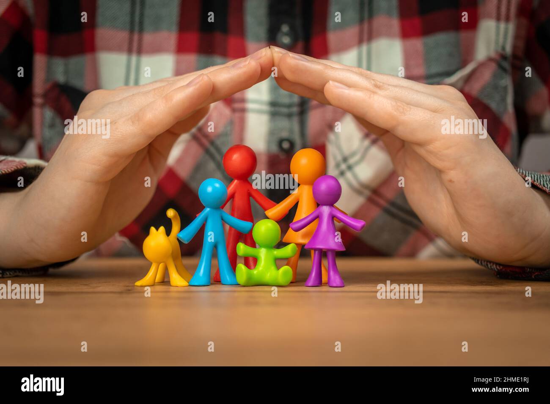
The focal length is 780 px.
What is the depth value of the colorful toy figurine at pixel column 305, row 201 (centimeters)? 37.0
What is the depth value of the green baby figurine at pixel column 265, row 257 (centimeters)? 34.3
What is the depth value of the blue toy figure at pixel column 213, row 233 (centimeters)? 35.6
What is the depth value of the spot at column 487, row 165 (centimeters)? 33.3
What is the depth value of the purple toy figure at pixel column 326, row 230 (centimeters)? 34.9
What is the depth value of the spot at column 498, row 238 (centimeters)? 34.4
